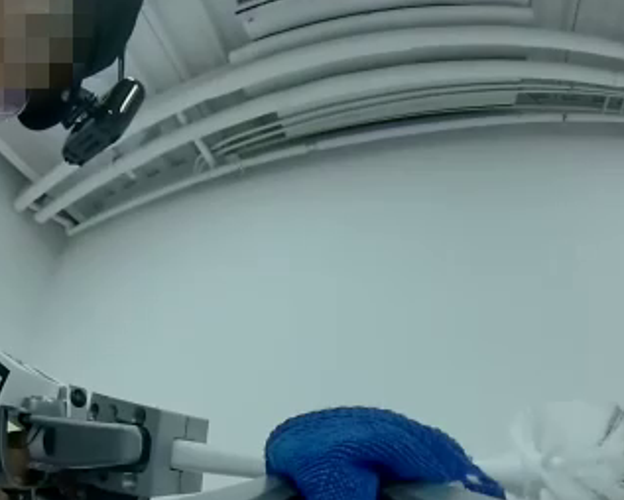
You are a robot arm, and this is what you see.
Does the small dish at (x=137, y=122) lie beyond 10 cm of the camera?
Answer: Not in view.
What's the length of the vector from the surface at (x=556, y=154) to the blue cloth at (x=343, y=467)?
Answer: Approximately 178 cm.
